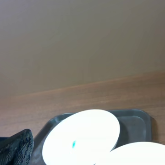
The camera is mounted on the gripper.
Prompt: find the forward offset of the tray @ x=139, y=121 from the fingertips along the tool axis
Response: 219 mm

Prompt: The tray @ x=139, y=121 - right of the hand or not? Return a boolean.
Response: true

